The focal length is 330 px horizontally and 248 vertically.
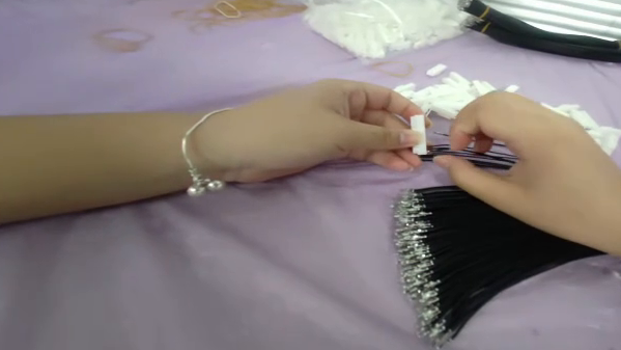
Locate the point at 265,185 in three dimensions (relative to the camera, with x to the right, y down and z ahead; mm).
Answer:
(-23, 7, 209)

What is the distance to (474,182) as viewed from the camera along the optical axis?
0.544 ft

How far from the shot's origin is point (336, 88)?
18.0 cm

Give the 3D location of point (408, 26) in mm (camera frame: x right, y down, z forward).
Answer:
(117, -247, 364)

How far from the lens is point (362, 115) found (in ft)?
0.681

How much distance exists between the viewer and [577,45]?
361 millimetres

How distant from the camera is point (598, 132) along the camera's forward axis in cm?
22.3

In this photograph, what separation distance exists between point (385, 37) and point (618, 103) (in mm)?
283

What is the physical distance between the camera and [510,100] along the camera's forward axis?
0.144 m

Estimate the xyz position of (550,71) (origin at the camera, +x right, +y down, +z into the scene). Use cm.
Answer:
(29.7, -17.1, 32.8)

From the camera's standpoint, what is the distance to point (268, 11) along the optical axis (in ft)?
1.388

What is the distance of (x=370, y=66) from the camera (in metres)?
0.318

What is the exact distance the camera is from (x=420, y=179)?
0.667 ft

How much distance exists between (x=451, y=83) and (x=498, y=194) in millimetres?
193
